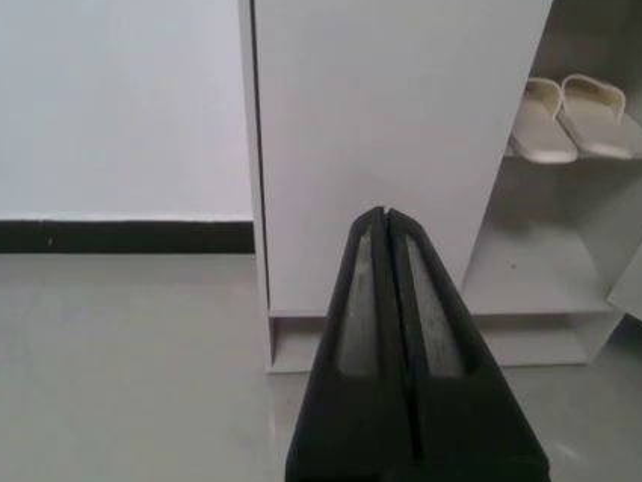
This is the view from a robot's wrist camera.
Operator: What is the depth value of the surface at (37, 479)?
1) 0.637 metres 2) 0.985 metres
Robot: 1
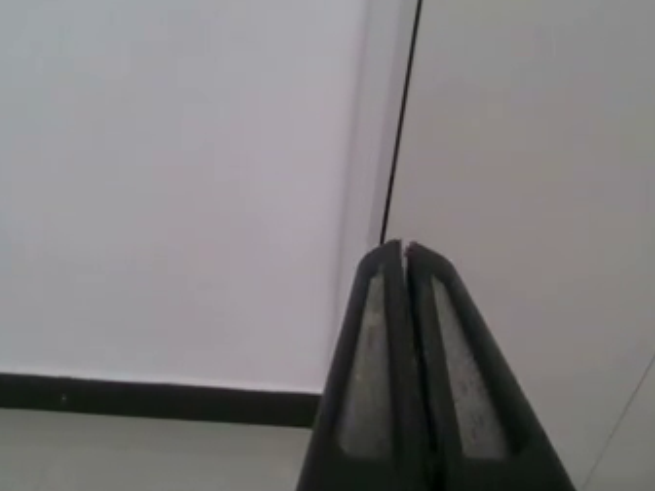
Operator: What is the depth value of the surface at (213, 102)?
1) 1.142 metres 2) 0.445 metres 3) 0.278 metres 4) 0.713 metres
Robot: 4
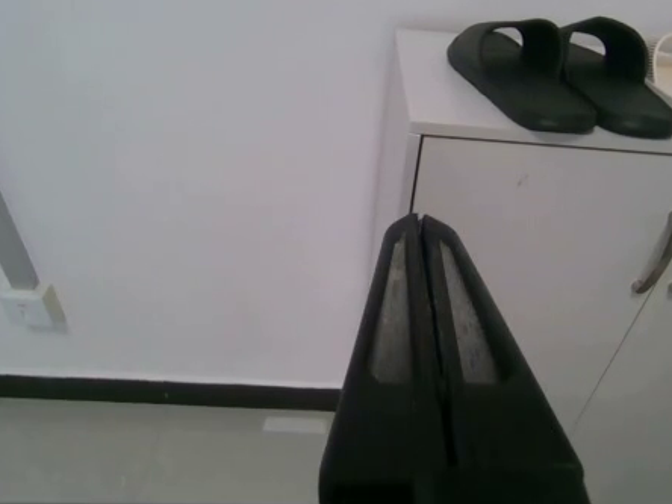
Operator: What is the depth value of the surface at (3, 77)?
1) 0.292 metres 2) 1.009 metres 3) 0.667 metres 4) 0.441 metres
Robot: 3
